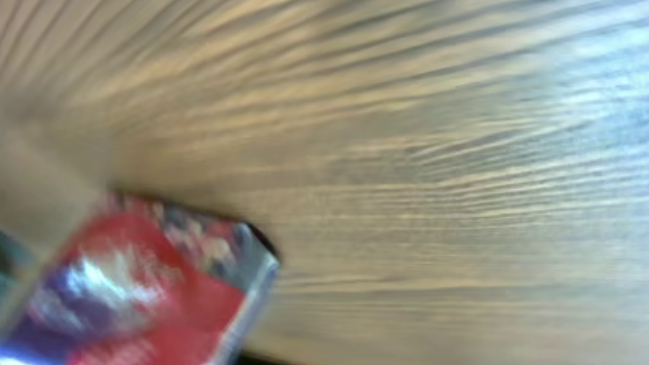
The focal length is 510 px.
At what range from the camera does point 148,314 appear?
0.898 feet

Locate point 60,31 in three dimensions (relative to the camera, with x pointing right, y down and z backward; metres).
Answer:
(-0.116, -0.066, -0.220)

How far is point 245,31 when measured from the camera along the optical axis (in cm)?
17.5

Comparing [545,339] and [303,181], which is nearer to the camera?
[303,181]

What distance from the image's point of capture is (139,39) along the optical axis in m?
0.202

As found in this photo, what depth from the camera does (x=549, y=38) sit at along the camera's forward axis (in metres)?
0.133

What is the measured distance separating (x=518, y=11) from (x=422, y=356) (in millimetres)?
290

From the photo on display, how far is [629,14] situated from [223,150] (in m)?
0.172

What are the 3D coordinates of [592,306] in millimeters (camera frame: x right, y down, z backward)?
(117, 54, -223)

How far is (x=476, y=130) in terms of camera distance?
0.168m

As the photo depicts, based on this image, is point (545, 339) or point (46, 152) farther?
point (46, 152)

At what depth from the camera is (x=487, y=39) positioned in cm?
14.0

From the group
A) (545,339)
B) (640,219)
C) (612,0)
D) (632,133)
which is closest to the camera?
(612,0)

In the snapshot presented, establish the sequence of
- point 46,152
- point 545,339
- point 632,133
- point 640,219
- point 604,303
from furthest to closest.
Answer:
point 46,152 → point 545,339 → point 604,303 → point 640,219 → point 632,133

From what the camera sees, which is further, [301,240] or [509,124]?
[301,240]

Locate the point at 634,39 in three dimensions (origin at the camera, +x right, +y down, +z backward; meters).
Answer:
(0.073, -0.033, -0.125)

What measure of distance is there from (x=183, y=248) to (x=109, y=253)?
0.047 metres

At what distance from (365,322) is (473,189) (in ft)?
0.629

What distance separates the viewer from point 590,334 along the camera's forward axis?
24.2cm

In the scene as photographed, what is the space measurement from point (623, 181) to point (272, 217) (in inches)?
6.77

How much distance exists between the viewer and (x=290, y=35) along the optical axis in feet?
0.548

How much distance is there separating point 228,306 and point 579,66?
0.209 meters

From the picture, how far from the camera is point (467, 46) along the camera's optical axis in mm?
144
